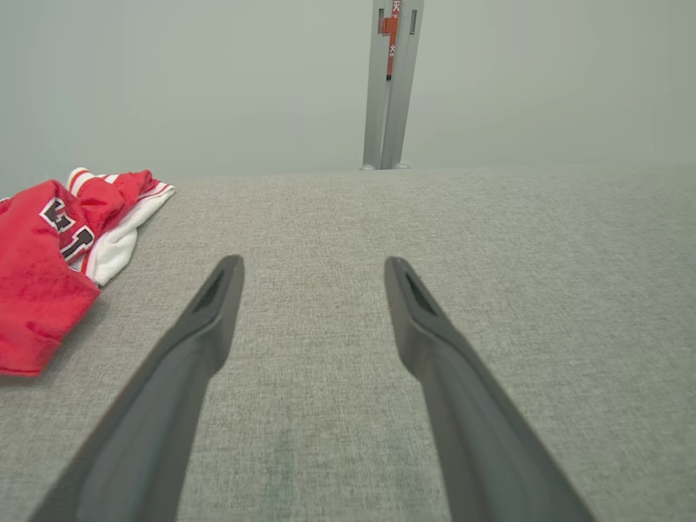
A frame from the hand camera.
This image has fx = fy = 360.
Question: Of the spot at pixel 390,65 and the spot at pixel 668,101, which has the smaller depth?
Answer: the spot at pixel 390,65

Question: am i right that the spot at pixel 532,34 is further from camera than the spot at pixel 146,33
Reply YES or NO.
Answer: YES

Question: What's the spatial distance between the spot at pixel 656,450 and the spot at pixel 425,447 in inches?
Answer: 3.9 inches

